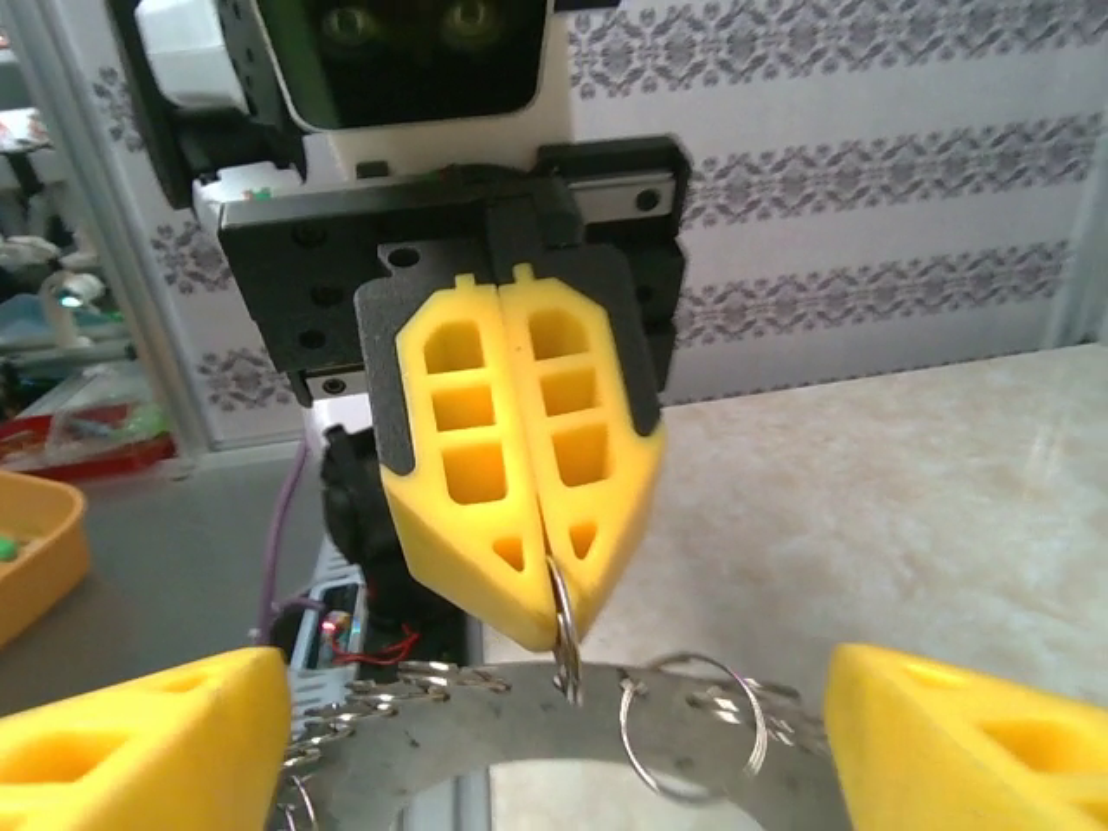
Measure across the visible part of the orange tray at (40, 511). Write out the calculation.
True size ≈ 5.7 cm
Edge pixels: (16, 559), (89, 559)
Size in pixels = 89 − 16 = 73 px
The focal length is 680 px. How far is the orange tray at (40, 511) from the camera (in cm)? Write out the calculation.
Distance = focal length × true size ÷ size in pixels = 680 × 5.7 ÷ 73 = 53.1 cm
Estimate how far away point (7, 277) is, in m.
1.096
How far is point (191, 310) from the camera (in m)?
0.677
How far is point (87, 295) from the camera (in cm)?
101.6
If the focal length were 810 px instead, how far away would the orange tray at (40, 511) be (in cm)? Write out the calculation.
Distance = focal length × true size ÷ size in pixels = 810 × 5.7 ÷ 73 = 63.2 cm
